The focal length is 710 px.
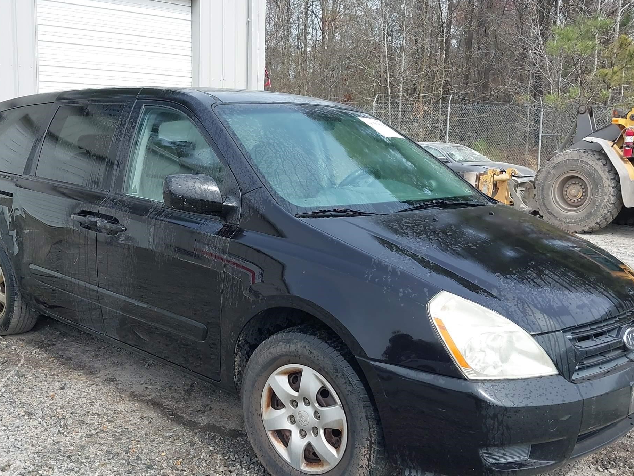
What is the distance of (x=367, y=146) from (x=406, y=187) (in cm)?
37

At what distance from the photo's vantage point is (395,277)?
2.84m

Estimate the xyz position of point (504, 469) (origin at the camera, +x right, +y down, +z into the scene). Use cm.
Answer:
(71, 87, 270)

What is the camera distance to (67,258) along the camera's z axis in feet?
13.8

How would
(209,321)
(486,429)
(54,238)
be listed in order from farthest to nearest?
(54,238) > (209,321) > (486,429)

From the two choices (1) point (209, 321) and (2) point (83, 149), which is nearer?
(1) point (209, 321)

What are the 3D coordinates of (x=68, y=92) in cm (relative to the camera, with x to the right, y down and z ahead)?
(-166, -97, 467)

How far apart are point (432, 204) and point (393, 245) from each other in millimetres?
806

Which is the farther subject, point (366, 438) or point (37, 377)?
point (37, 377)

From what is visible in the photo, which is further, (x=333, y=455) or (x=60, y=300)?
(x=60, y=300)

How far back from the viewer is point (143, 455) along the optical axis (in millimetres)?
3399

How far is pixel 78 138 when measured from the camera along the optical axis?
14.4ft

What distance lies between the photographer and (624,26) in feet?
70.0

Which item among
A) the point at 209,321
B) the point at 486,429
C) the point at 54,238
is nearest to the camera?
the point at 486,429

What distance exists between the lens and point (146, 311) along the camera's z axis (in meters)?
3.72

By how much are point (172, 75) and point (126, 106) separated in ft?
28.9

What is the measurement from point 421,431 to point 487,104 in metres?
21.6

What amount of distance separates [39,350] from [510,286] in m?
3.37

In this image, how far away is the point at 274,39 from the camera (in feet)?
107

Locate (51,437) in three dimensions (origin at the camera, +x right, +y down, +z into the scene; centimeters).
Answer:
(-137, 103, 354)

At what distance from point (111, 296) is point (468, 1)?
31004 mm

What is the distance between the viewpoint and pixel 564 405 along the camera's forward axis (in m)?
2.70

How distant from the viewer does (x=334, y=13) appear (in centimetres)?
3118
